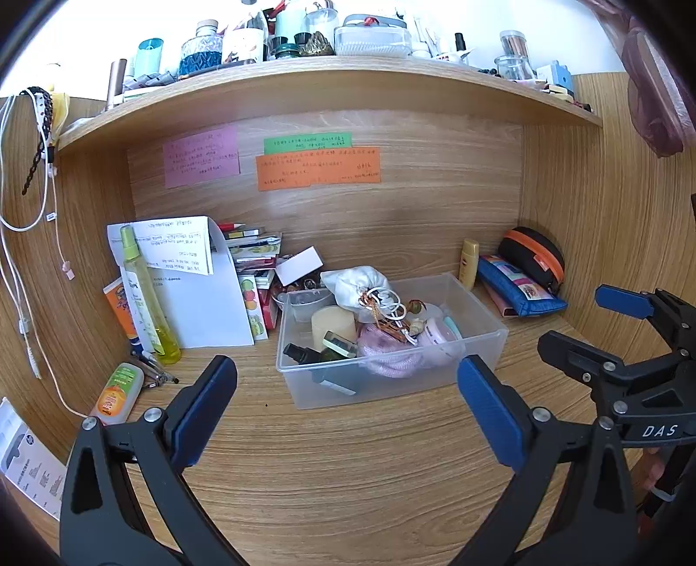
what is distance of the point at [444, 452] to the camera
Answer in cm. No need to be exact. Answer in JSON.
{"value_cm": 22}
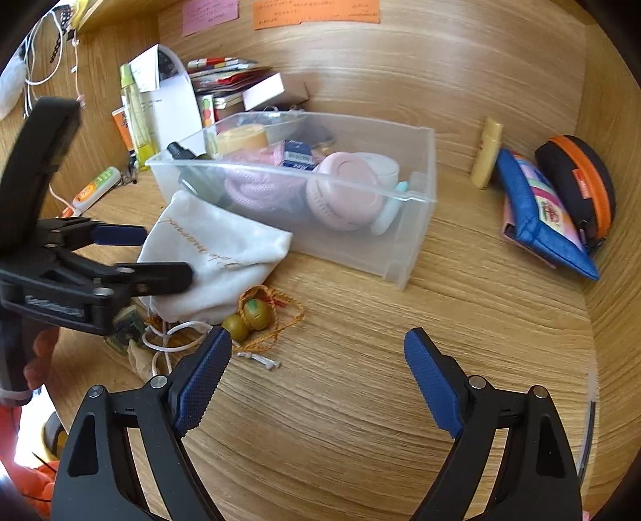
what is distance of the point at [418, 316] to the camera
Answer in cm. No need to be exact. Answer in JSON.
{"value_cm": 16}
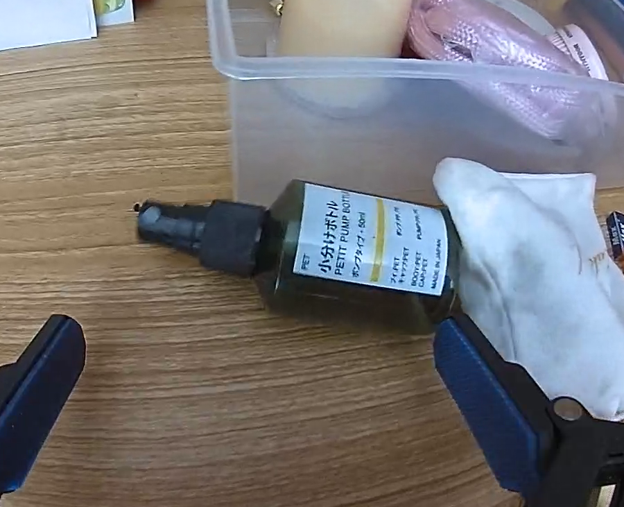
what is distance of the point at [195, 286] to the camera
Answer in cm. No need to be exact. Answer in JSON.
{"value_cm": 14}
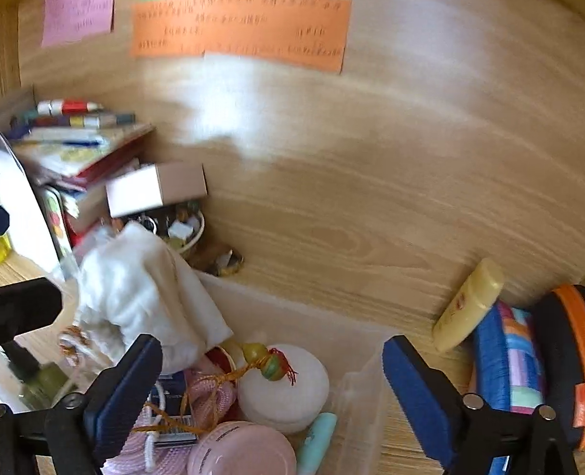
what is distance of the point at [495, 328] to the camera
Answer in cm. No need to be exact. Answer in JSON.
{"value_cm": 21}
